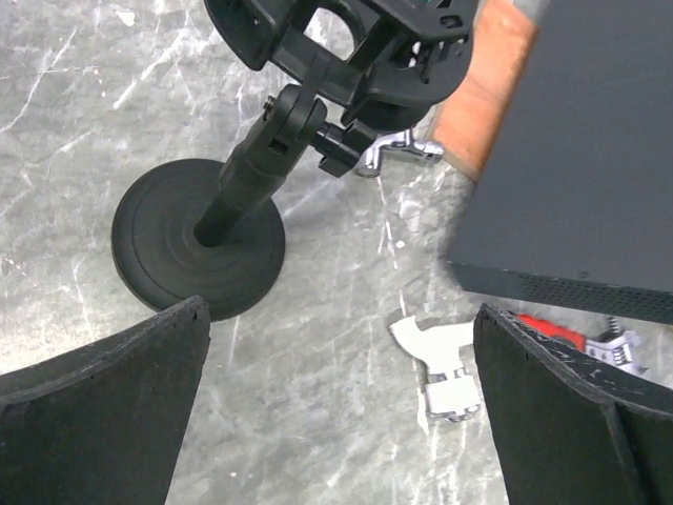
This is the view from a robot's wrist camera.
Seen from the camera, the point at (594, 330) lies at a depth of 45.7 cm.
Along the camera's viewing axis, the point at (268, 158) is 17.0 cm out.
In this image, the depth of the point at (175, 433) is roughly 12.4 cm.
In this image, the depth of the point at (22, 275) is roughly 26.6 cm.
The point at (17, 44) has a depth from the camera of 29.0 cm.
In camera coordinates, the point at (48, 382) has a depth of 8.2 cm.
